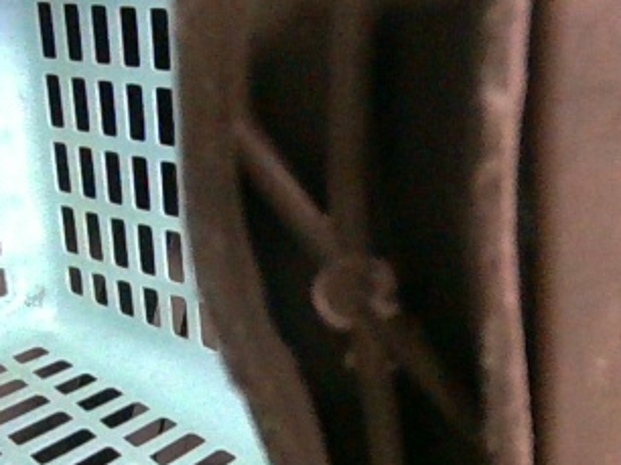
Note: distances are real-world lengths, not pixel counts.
From the point at (59,126), how far is the point at (61,301)? Answer: Roughly 7.7 centimetres.
From the point at (19,153), how far is the point at (141,25)? Answer: Roughly 8.6 centimetres.
From the point at (155,429), how far is the point at (9,376)? Answer: Roughly 6.8 centimetres.
Estimate the camera's range to the point at (19,153). Answer: That's 33.5 centimetres.
Can you tell how far the point at (155,429) is from the camera? Answer: It's roughly 30.4 centimetres from the lens.
73 centimetres — is the point at (61,301) closer than that to the camera? (yes/no) Answer: Yes
Find the distance between the point at (59,126) and the camera. Answer: The camera is 33.7 centimetres from the point at (59,126).
